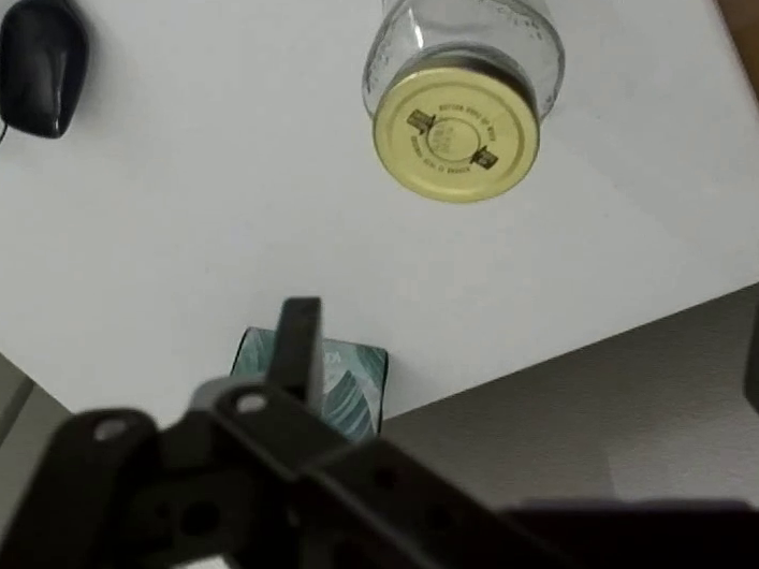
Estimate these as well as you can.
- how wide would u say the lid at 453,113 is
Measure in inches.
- It's about 2.5 in across.
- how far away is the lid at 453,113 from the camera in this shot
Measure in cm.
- Somewhere near 30.3 cm.
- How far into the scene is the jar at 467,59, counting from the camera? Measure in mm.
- Looks like 295 mm.
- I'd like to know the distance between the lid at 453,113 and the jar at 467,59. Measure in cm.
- My estimate is 2.1 cm.
